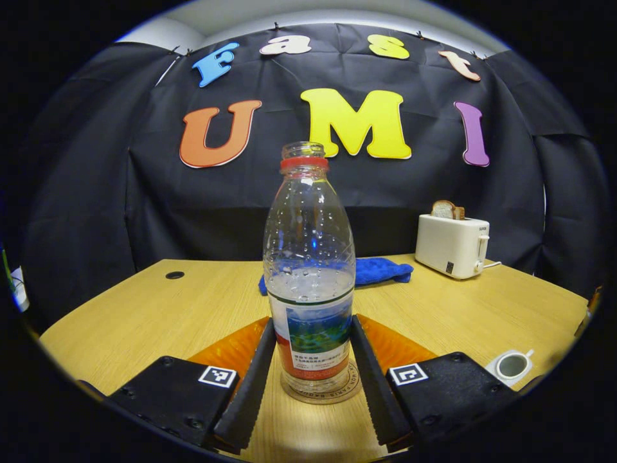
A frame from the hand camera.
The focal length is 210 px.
Please tell me the depth of point <402, 191> as seen from the camera. Answer in a sentence.
Answer:
The distance between the camera and point <402, 191> comes out to 54.6 cm.
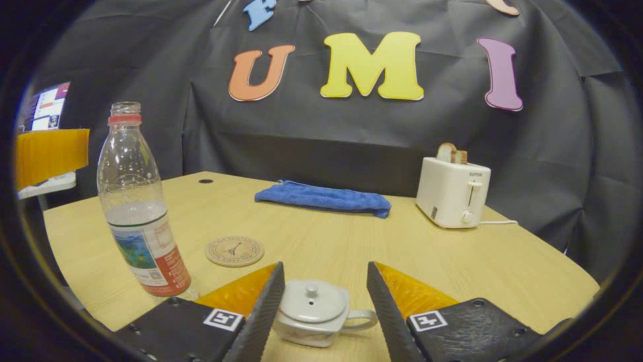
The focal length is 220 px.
Please tell me the depth of point <299, 243> as seen from the camera. Answer in a sentence.
Answer:
The distance between the camera and point <299, 243> comes out to 34.5 cm.
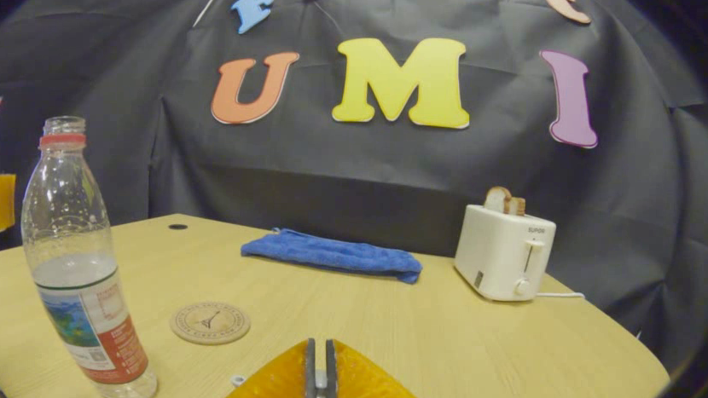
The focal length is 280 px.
Please tell me the depth of point <490, 329> as seen from the camera. Answer in a sentence.
Answer:
The distance between the camera and point <490, 329> comes out to 29.4 cm.
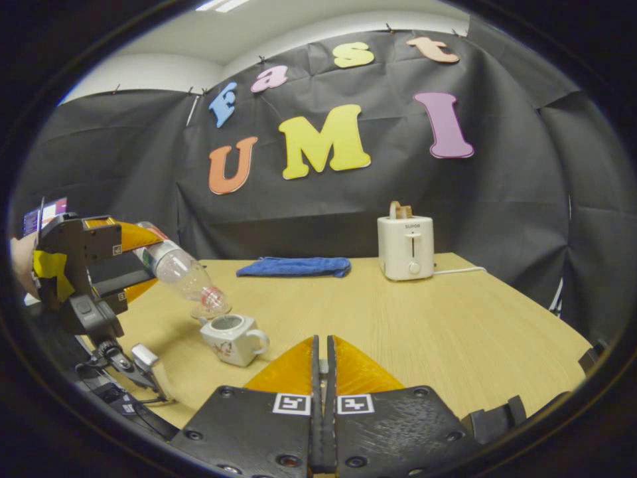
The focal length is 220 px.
Please tell me the depth of point <413, 235> as seen from the camera. Answer in a sentence.
Answer:
The distance between the camera and point <413, 235> comes out to 43.0 cm.
